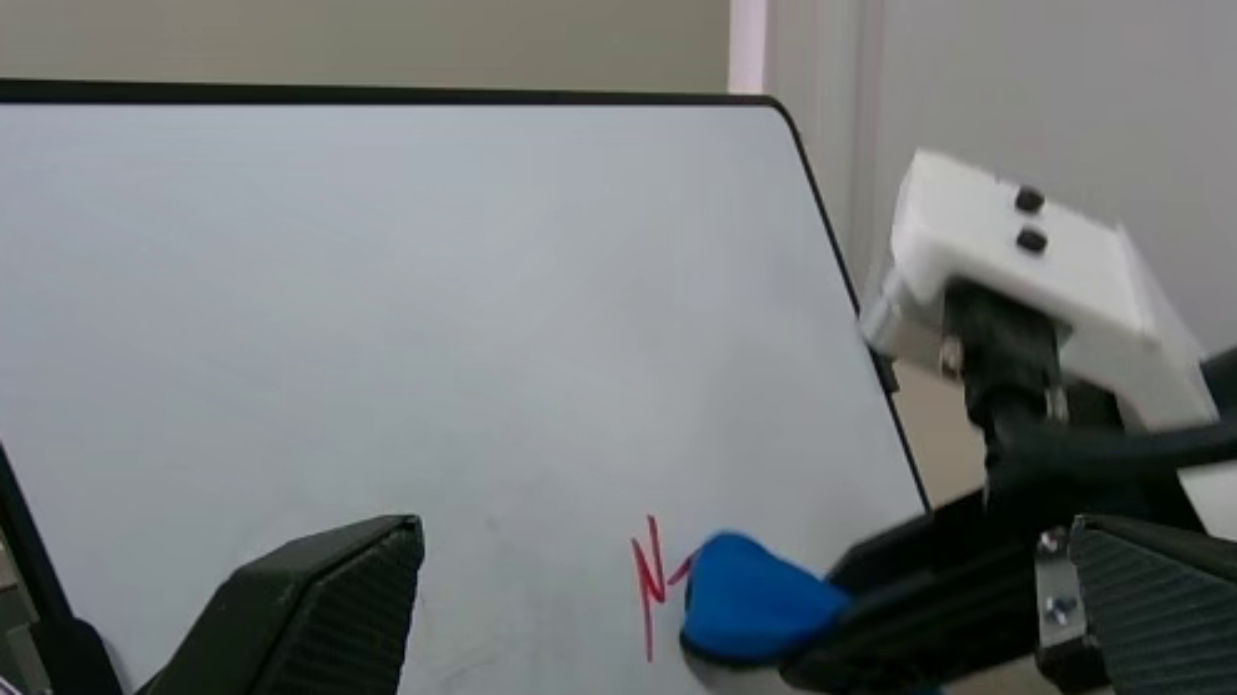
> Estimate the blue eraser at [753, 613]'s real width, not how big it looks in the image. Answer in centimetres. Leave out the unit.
3
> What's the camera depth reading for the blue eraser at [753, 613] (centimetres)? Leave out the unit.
24
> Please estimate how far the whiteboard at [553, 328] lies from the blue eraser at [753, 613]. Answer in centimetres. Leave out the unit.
9
